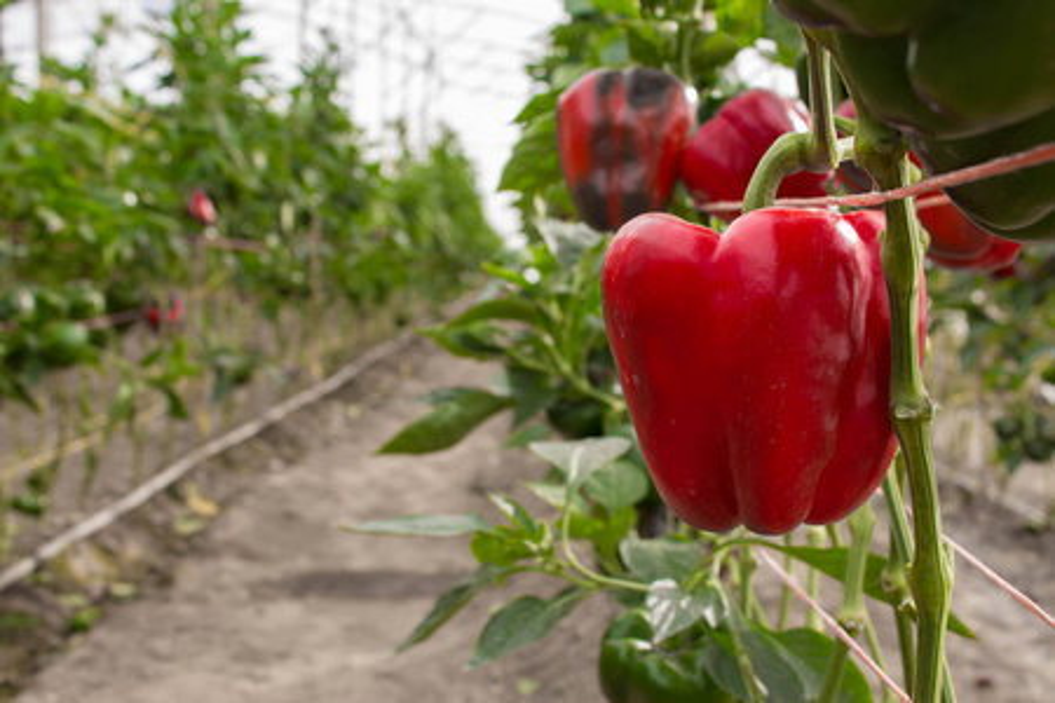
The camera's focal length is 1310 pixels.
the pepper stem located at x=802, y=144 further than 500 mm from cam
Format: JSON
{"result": false}
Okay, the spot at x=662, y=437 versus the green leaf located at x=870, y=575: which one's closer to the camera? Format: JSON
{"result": "spot at x=662, y=437"}
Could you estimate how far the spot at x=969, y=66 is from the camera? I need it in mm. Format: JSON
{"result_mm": 263}
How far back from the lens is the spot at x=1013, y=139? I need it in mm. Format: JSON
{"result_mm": 279}
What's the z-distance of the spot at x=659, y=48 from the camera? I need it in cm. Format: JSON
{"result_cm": 59.1}
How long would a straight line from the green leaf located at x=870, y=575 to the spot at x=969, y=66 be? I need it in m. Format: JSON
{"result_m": 0.251}
